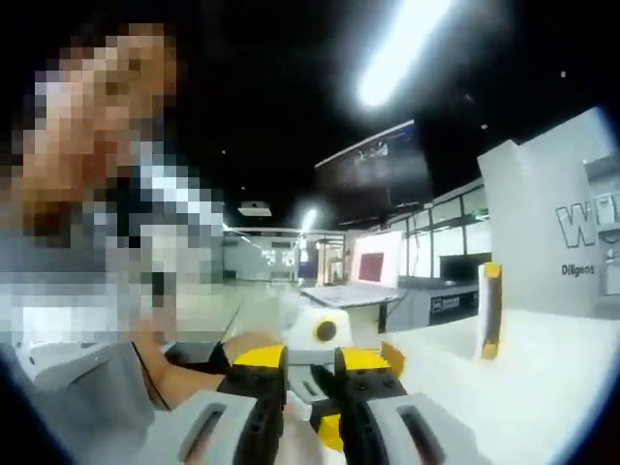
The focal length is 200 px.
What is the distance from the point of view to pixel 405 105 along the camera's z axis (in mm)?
1687

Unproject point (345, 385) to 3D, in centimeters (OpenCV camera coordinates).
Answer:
(1.3, 5.5, 7.0)

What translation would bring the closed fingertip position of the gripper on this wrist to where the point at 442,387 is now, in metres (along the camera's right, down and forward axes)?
(0.238, 0.209, 0.140)

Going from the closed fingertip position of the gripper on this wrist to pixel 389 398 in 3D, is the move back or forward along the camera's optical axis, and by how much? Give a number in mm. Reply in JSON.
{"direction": "back", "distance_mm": 73}

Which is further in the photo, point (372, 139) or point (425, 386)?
point (372, 139)

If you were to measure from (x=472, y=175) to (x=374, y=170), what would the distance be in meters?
3.302

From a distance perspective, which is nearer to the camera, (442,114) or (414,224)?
(442,114)

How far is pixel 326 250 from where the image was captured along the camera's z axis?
4.445m

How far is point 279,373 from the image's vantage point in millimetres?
79

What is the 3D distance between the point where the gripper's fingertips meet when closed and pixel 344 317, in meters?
0.087

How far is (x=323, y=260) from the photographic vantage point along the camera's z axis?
440.5 cm

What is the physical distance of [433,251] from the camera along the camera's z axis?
3739mm

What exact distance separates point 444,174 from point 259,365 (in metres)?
3.808

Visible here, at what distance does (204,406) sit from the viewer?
0.046 m

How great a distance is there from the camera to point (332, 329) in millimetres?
203

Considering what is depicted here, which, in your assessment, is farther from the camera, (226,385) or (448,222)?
(448,222)

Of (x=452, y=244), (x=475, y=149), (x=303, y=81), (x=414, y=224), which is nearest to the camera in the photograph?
(x=303, y=81)

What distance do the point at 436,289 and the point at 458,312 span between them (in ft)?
1.836

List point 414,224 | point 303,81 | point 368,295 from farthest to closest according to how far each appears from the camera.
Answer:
1. point 414,224
2. point 303,81
3. point 368,295

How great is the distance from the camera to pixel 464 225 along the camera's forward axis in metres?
2.953

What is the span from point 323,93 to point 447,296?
8.598ft

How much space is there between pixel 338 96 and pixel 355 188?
64.04 inches

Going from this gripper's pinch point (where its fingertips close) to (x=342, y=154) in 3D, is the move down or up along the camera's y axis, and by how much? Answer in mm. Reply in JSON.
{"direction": "up", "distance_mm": 505}

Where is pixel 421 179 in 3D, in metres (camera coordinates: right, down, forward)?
(0.368, -0.238, 0.590)

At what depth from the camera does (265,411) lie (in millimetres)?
52

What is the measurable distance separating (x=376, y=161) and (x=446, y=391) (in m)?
0.786

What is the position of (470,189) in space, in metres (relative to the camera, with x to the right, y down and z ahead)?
(2.826, -1.094, 2.742)
